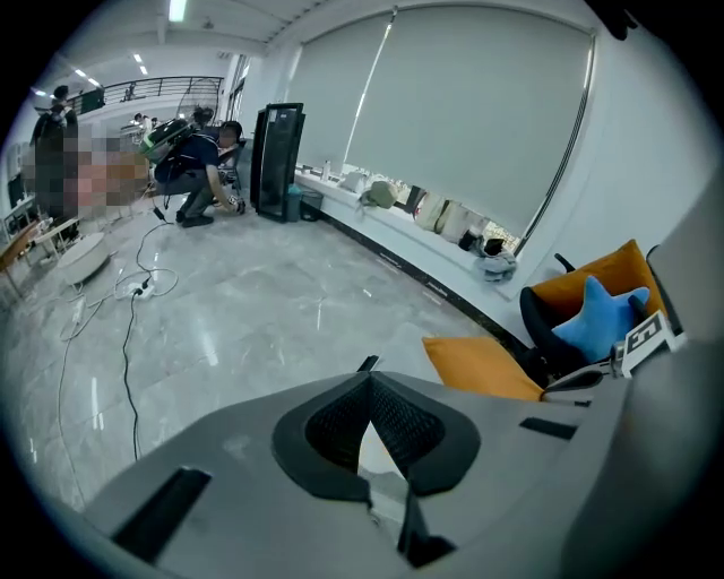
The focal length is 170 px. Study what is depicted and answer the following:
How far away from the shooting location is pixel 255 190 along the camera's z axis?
145.6 centimetres

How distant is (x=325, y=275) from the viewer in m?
1.02

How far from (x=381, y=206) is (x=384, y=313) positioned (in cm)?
85.2

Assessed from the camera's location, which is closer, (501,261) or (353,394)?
(353,394)

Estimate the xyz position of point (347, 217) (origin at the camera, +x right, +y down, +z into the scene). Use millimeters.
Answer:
(-161, -645, 1471)

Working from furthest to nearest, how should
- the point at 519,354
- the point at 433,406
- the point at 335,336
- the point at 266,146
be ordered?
the point at 266,146 > the point at 519,354 > the point at 335,336 > the point at 433,406

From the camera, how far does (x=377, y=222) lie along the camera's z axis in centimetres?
130.7

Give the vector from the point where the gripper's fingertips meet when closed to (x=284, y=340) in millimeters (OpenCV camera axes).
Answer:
(-326, 150, 511)

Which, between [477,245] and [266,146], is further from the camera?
[266,146]

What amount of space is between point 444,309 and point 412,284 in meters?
0.28

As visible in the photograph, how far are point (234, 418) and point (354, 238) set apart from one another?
1.55 meters

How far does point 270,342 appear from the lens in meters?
0.60

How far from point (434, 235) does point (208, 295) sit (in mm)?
1327

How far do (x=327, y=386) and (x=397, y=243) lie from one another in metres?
1.27

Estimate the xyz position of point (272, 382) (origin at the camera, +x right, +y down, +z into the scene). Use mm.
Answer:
(-310, 310, 486)

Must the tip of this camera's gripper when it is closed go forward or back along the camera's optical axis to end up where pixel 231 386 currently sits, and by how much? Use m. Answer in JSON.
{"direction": "forward", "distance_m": 0.316}

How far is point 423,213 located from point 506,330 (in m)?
0.97

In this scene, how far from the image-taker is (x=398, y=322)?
0.88m

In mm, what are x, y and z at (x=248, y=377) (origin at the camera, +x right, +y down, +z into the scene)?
(-391, 294, 471)

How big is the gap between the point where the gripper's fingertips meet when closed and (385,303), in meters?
0.87

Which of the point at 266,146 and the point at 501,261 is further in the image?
the point at 266,146

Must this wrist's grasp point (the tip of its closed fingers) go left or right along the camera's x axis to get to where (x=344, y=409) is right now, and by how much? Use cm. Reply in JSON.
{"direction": "left", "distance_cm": 1.9}

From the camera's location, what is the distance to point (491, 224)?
1.02 m

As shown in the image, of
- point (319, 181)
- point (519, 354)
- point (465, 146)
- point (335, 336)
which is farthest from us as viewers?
point (319, 181)

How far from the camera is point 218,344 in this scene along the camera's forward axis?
20.03 inches

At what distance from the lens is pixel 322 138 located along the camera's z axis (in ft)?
4.96

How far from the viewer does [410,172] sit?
1190 millimetres
